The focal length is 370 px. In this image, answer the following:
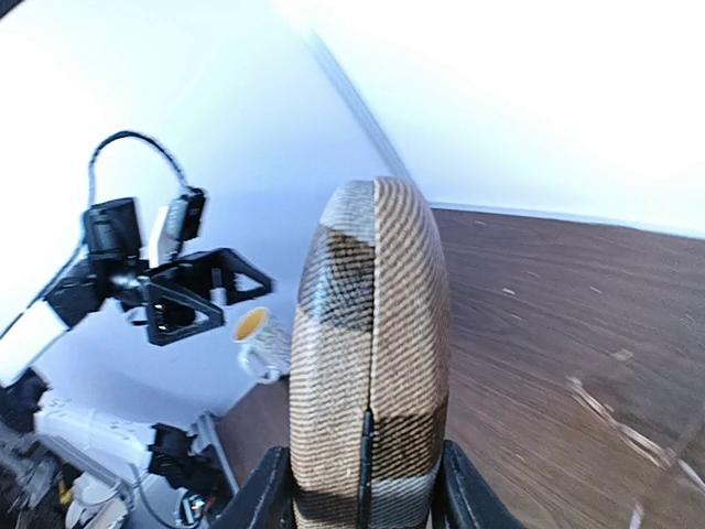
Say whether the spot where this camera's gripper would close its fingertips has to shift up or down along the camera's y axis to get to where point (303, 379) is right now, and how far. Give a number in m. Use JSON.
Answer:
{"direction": "up", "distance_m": 0.032}

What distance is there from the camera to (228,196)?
70.8 centimetres

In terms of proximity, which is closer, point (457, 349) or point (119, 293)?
point (119, 293)

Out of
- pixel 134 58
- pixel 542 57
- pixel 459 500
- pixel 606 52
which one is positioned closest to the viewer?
pixel 459 500

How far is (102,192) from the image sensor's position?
1.876 ft

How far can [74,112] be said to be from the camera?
0.512 metres

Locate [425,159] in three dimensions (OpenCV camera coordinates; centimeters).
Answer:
(15.3, -23.2, 81.6)

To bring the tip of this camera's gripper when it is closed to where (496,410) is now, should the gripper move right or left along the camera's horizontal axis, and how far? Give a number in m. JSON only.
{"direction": "right", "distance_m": 0.167}

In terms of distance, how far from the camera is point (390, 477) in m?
0.066

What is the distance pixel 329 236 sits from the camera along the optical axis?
0.231 ft

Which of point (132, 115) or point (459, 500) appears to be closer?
point (459, 500)

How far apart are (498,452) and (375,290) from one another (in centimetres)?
40.1

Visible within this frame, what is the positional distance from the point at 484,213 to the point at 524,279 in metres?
0.231

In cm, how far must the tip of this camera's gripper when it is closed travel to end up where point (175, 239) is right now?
32.1

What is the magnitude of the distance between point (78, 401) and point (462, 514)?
82.8 cm

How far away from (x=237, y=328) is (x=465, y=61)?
0.634 meters

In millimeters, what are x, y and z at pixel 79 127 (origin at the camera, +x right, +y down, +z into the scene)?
(-511, -247, 523)

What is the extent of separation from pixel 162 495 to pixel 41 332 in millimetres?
461

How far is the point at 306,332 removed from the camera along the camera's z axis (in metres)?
0.068

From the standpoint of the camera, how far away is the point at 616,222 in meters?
0.505

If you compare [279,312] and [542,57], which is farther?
[279,312]

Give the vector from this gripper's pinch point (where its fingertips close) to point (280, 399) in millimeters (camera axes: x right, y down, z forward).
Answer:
(-146, 200, 561)

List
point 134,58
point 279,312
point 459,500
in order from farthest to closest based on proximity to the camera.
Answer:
point 279,312 > point 134,58 > point 459,500

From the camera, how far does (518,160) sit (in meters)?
0.613

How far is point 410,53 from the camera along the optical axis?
61.0cm

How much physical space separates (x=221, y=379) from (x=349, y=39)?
774 millimetres

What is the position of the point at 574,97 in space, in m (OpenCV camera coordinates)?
(0.311, -0.236, 0.441)
